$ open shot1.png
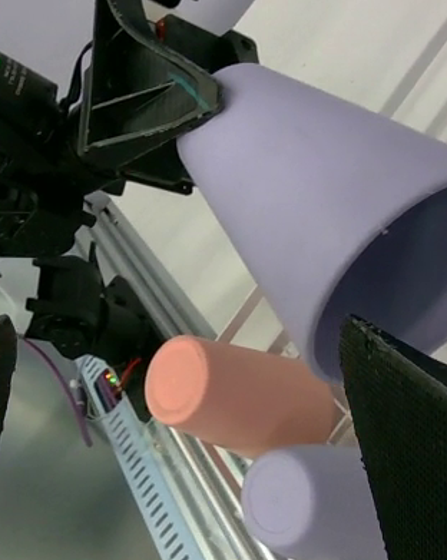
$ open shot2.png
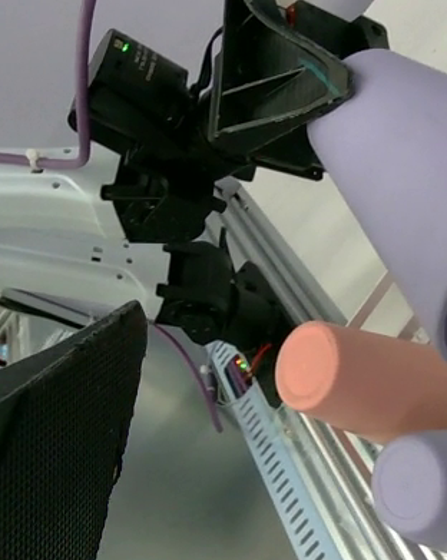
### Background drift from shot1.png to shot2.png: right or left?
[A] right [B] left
[A] right

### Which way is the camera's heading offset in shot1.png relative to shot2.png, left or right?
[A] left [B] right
[B] right

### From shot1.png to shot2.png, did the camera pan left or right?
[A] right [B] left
[B] left

